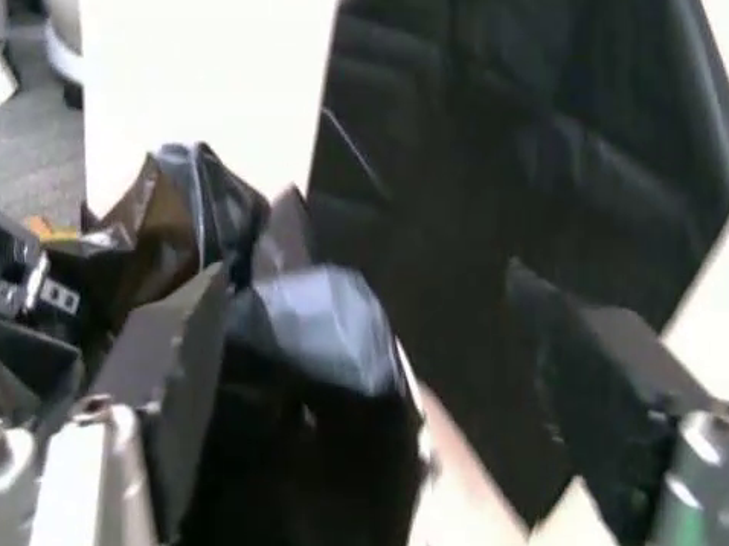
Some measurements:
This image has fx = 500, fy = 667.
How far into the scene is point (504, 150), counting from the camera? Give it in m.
About 0.395 metres.
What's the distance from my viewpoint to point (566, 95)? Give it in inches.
About 14.3 inches.
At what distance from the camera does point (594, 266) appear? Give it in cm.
About 37.8 centimetres.
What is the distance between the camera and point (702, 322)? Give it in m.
About 0.380 metres.
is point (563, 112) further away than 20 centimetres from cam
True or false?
True.
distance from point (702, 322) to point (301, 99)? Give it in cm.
About 37.9 centimetres.
